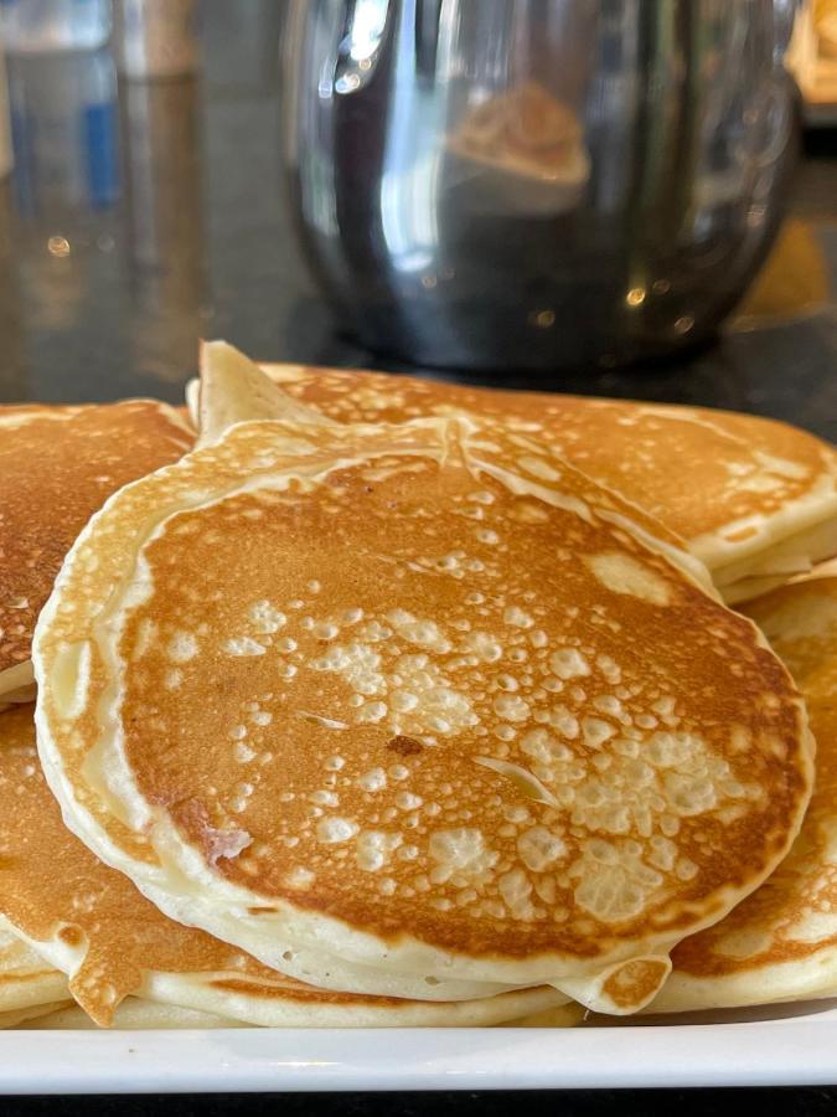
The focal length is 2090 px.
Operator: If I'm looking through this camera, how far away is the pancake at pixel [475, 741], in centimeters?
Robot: About 29.2 cm.
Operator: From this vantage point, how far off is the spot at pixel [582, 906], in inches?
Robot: Roughly 11.1 in from the viewpoint.
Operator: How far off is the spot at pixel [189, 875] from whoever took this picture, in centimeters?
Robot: That's 27.6 cm.
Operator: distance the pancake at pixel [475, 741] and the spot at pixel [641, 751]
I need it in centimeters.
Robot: approx 2.5 cm
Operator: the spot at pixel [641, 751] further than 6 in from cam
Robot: Yes.
